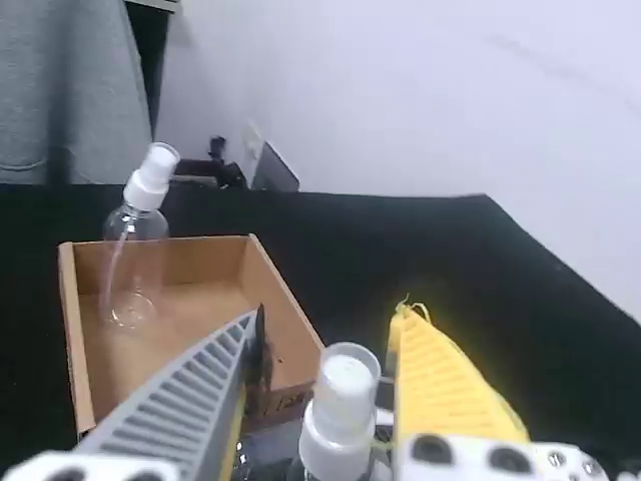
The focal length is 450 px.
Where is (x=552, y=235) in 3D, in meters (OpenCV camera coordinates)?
(0.415, 0.002, 0.782)

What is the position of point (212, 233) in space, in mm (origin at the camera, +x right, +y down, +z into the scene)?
(-104, -1, 490)

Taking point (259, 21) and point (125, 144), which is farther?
point (259, 21)

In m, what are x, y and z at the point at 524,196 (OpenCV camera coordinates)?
(0.383, -0.067, 0.816)

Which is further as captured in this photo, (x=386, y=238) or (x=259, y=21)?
(x=259, y=21)

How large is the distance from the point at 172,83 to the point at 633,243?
1.73m

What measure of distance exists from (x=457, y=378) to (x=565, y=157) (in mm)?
788

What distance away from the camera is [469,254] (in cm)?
63.8

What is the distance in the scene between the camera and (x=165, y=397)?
0.09 m

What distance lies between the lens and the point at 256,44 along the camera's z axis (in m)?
1.46

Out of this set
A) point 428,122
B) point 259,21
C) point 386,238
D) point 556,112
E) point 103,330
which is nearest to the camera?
point 103,330

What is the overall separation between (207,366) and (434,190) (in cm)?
91.7

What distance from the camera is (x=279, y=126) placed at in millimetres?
1406

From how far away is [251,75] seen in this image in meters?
1.50

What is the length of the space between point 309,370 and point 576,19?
0.74 meters

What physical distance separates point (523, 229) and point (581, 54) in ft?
0.96

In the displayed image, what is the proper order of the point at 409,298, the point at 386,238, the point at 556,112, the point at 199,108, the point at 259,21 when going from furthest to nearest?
the point at 199,108 > the point at 259,21 > the point at 556,112 > the point at 386,238 > the point at 409,298

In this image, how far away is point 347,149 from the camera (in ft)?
3.83

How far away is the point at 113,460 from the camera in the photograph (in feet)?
0.24

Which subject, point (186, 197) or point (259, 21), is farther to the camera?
point (259, 21)

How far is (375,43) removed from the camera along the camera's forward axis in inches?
42.16

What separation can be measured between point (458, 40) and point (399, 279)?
60.0 centimetres

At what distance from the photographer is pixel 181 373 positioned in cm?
9.6
